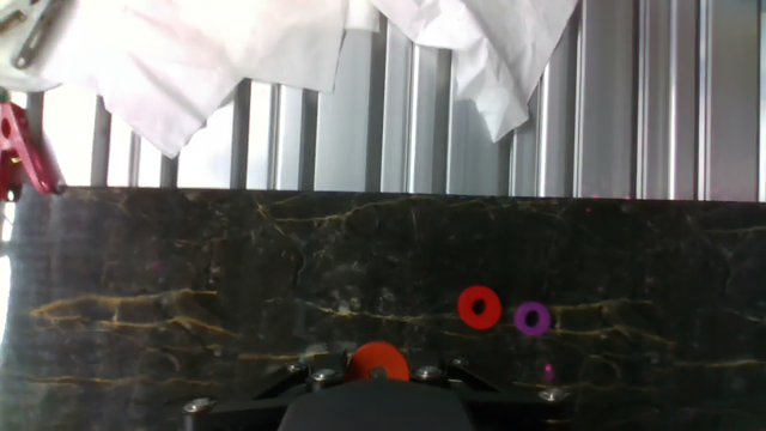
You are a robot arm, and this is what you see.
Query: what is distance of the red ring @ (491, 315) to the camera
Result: About 31.8 centimeters
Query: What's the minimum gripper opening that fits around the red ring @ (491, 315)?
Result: About 2.5 centimeters
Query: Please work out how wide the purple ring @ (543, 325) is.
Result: About 2.2 centimeters
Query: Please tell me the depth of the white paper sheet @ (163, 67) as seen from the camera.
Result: About 30.9 centimeters
